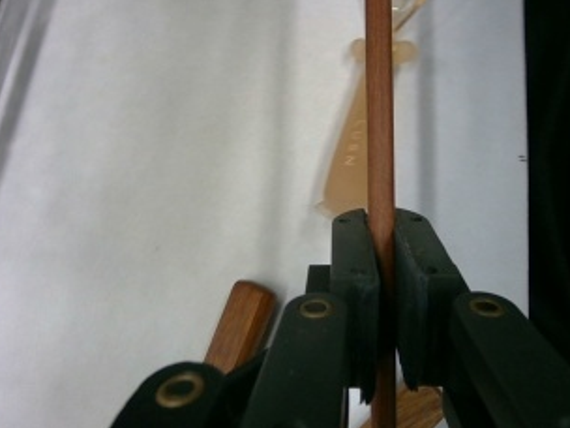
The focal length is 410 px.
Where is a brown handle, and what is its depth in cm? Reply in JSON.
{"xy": [242, 327], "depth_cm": 14.0}
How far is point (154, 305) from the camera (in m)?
0.15
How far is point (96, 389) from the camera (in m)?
0.15
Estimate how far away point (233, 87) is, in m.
0.18
